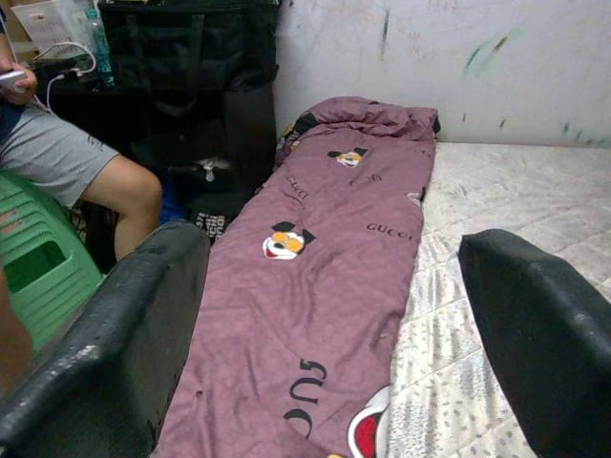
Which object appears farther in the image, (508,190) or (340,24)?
(340,24)

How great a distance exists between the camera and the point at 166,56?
3.340ft

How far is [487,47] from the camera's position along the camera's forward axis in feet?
3.83

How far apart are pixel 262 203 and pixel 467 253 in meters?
0.87

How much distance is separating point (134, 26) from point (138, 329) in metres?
1.15

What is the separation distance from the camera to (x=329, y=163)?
1.13 m

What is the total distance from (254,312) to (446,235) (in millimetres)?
442

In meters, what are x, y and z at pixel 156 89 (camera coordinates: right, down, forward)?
(-0.406, -0.373, 1.063)

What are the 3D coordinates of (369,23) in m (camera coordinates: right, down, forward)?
(0.207, -0.638, 1.222)

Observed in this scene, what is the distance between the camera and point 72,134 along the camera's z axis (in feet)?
3.06

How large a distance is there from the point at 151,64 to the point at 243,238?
1.886ft

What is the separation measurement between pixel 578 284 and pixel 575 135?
142.3cm

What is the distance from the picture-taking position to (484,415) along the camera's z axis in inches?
18.48

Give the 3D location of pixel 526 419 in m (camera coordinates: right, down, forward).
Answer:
(0.044, 0.038, 0.076)

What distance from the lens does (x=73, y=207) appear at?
100.0 centimetres

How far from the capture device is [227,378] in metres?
0.51

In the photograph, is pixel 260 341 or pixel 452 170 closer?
pixel 260 341

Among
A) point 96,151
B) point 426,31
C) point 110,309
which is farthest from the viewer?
point 426,31

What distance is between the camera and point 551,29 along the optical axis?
110.2 cm

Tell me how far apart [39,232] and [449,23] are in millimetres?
1279

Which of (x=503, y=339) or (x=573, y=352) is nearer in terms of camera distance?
(x=573, y=352)

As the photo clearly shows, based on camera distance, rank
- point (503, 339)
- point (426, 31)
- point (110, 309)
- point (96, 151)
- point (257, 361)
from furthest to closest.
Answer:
point (426, 31) → point (96, 151) → point (257, 361) → point (503, 339) → point (110, 309)

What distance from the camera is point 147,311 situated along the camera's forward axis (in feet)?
0.21
